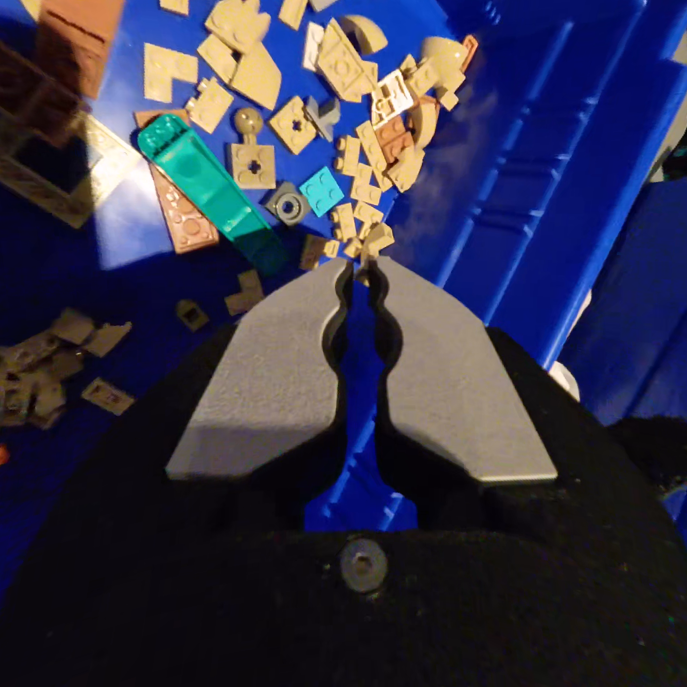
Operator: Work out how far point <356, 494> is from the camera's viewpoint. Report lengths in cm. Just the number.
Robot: 17.0
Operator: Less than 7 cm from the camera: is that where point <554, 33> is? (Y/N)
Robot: N
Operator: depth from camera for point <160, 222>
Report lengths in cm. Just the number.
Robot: 14.5
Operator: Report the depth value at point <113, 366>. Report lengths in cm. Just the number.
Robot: 15.8
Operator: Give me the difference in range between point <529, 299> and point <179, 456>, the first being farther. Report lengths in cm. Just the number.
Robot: 6.5
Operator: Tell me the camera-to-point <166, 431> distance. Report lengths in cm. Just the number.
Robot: 7.4
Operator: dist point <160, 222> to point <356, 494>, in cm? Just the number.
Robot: 13.0
